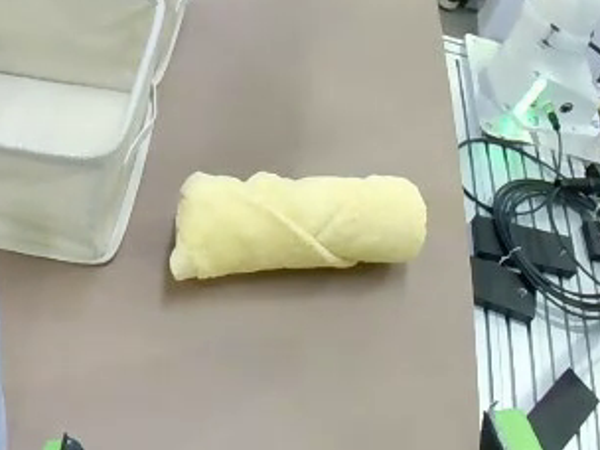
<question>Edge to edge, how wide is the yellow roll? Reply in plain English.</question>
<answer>Something like 73 millimeters.</answer>
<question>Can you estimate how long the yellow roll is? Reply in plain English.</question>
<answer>Best guess, 216 millimeters.</answer>
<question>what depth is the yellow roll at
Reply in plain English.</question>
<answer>It's about 573 millimeters away.</answer>
